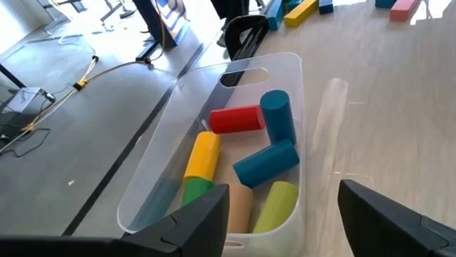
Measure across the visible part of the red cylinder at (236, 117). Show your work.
Physical size ~ 2.9 cm
Endpoints: (235, 107), (238, 132)
Size in the image = sqrt((238 - 235)**2 + (132 - 107)**2) = 25 px
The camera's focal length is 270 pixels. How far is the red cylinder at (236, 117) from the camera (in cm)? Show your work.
Distance = focal length * physical size / size in the image = 270 * 2.9 / 25 = 31.3 cm
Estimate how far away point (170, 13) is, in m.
2.601
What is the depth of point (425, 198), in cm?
23.1
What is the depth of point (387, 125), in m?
0.291
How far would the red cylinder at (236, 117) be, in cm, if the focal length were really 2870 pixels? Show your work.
Distance = focal length * physical size / size in the image = 2870 * 2.9 / 25 = 332.9 cm
